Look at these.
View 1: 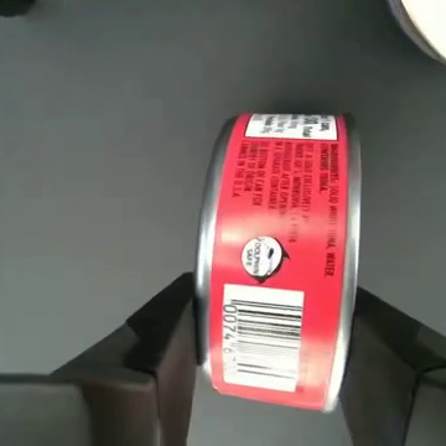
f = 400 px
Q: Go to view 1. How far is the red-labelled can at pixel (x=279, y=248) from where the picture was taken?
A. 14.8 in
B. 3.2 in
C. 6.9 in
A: B
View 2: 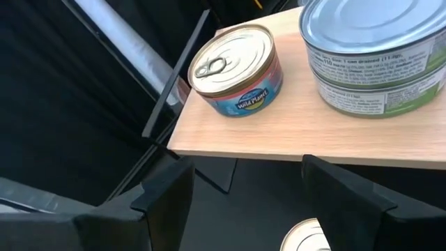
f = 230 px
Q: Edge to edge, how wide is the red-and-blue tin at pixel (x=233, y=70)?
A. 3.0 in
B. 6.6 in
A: A
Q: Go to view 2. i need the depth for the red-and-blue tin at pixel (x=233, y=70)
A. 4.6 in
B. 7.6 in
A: B
